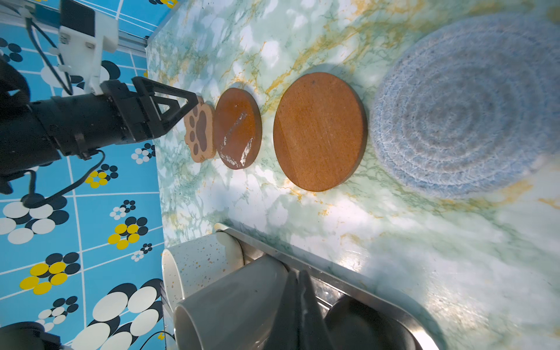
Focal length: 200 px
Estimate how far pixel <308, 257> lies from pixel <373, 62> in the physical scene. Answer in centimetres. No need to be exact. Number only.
20
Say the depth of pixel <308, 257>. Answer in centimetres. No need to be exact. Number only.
23
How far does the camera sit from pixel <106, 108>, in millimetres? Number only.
226
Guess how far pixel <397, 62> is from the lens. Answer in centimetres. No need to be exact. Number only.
15
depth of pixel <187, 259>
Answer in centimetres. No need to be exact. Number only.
26
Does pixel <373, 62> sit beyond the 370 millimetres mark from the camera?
No.
